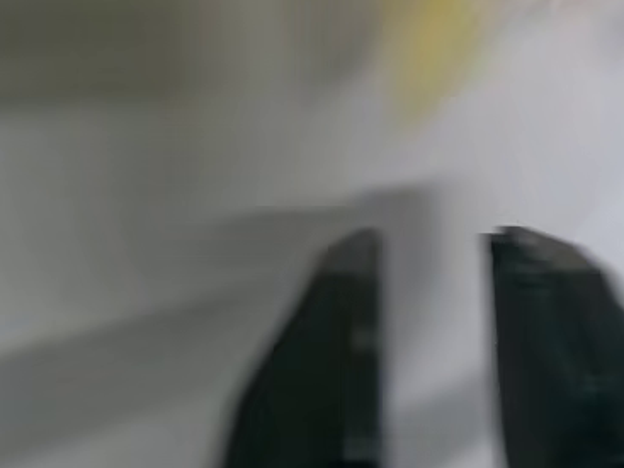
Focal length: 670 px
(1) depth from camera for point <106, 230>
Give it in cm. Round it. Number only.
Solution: 9
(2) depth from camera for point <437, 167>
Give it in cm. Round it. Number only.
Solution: 11
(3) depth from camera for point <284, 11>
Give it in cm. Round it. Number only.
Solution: 10
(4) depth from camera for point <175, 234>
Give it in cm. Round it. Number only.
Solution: 9
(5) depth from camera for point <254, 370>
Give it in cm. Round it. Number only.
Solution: 7
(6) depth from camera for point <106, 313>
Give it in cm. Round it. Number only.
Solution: 9
